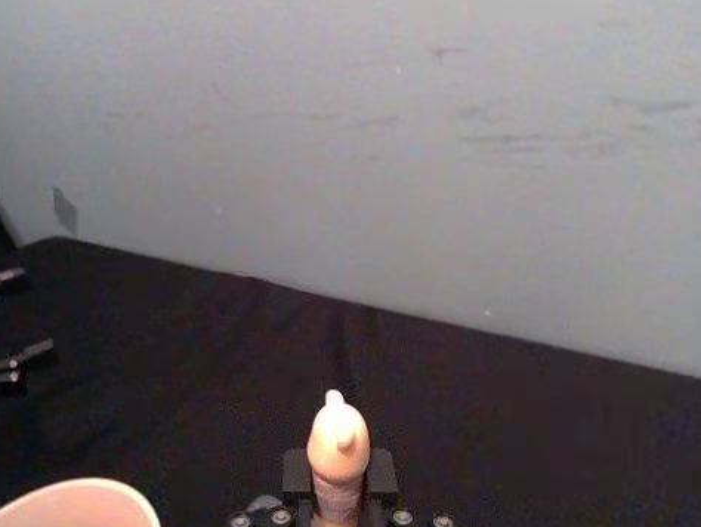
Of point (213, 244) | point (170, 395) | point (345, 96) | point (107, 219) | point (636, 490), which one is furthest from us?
point (107, 219)

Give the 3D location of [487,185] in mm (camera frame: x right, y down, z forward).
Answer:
(95, -54, 418)

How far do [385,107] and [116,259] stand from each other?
17.92 inches

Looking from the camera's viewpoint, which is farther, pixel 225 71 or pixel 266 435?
pixel 225 71

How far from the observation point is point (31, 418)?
484 millimetres

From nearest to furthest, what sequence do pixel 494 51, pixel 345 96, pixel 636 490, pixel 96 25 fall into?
pixel 636 490 < pixel 494 51 < pixel 345 96 < pixel 96 25

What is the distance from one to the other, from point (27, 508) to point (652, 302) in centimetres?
40.3

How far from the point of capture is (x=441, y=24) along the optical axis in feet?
1.24

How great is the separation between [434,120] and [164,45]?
0.889 ft

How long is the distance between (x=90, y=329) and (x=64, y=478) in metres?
0.21

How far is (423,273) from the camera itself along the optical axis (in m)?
0.49

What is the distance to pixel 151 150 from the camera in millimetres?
618

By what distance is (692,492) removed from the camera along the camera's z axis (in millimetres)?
324

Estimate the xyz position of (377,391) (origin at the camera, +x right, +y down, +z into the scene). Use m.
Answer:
(0.020, 0.096, 0.436)

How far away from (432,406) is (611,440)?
0.374 feet

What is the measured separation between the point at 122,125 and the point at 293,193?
0.773 feet

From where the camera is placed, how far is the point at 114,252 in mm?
754

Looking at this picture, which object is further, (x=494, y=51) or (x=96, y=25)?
(x=96, y=25)

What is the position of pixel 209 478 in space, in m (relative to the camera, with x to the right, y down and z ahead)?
(-0.097, 0.148, 0.389)

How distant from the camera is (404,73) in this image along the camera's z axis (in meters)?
0.41

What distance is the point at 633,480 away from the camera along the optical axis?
337mm

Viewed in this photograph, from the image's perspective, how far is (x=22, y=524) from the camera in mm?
303

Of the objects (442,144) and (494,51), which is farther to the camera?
(442,144)
